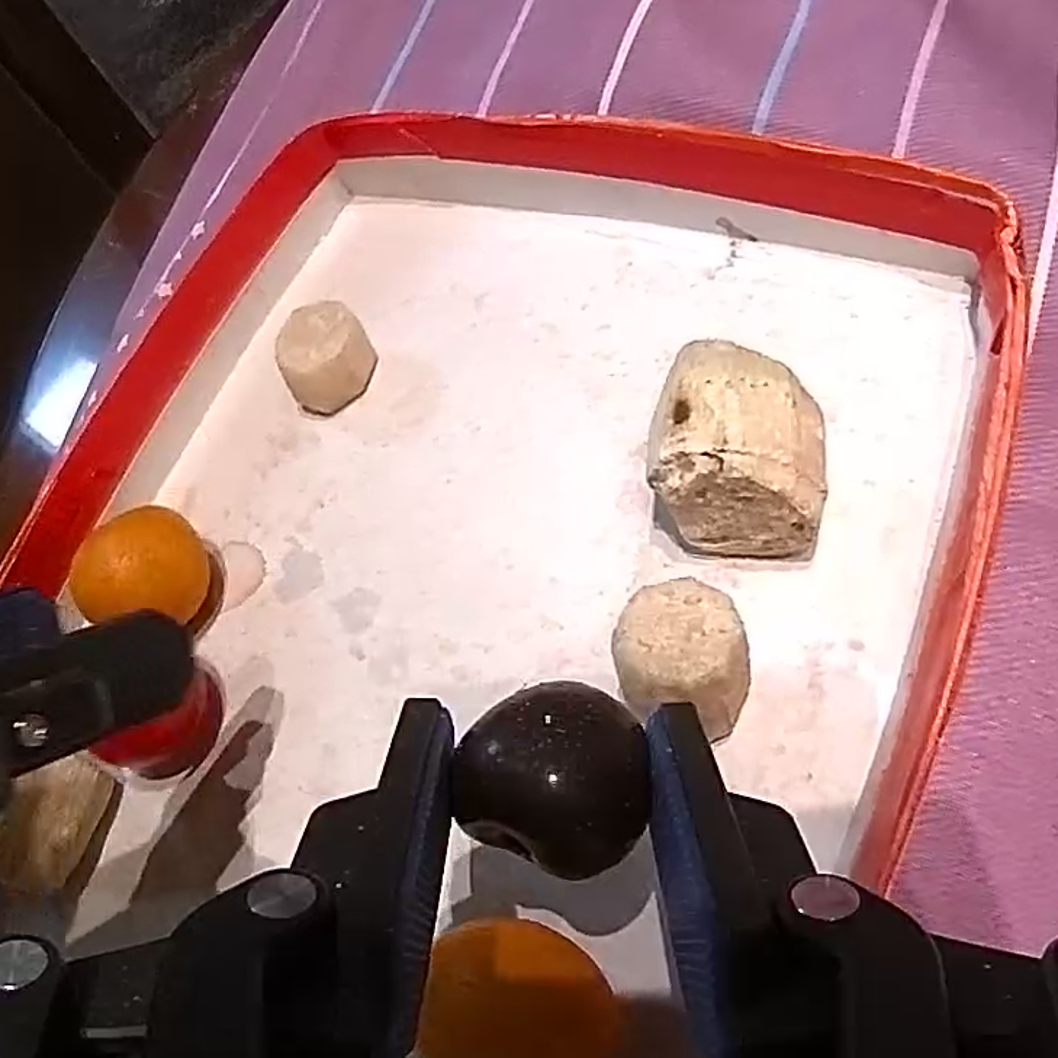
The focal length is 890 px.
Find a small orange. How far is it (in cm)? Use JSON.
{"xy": [515, 1019], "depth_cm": 11.7}
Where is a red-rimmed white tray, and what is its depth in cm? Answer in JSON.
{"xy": [668, 142], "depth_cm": 20.4}
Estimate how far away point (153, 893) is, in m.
0.17
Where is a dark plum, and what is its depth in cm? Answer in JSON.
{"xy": [555, 780], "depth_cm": 10.7}
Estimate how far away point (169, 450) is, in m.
0.23
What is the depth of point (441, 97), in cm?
26.5
